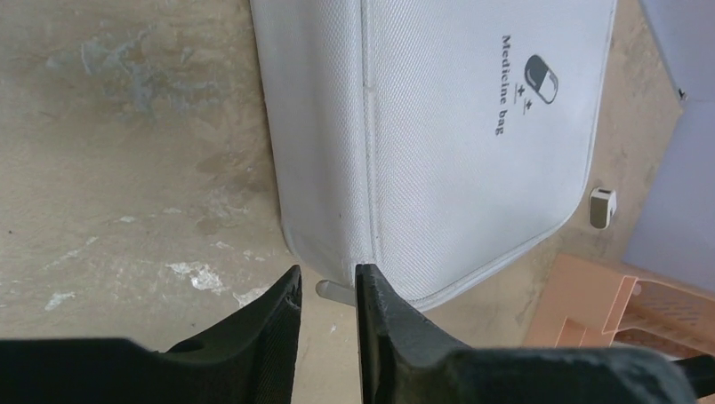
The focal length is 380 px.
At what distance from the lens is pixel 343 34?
0.16 m

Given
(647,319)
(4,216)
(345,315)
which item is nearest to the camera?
(4,216)

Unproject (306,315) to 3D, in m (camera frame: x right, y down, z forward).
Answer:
(-0.040, 0.089, 0.297)

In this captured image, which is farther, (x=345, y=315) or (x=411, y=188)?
(x=345, y=315)

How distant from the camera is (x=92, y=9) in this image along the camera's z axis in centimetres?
17.2

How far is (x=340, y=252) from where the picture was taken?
19.6 centimetres

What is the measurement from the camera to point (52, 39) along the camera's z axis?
0.544 ft

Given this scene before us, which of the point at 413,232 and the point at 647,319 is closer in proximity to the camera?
the point at 413,232

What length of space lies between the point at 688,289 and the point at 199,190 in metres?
0.76

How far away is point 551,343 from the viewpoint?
0.54 meters

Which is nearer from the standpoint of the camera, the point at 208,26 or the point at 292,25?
the point at 292,25

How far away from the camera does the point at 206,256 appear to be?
0.23 m

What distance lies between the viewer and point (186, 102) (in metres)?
0.20

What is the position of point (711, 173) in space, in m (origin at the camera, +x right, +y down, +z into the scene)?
(0.686, -0.055, 0.736)

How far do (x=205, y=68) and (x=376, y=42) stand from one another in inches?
3.89

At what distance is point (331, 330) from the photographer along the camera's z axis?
317 millimetres

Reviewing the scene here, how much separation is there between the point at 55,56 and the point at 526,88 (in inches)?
9.34

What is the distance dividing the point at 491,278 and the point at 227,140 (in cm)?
35.9

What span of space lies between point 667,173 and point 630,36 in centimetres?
40.7

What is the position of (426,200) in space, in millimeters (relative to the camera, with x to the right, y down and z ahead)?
(36, -1, 203)

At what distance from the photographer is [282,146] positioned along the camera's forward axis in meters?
0.22

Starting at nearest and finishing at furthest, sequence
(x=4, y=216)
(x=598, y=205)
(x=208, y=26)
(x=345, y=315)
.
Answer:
(x=4, y=216), (x=208, y=26), (x=345, y=315), (x=598, y=205)

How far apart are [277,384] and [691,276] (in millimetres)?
920
